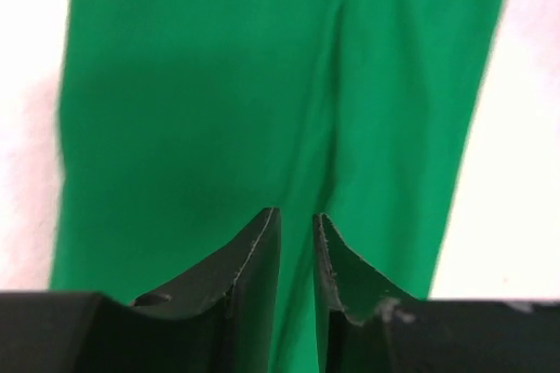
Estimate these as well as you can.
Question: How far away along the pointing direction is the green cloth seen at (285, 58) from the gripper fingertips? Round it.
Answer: 9 cm.

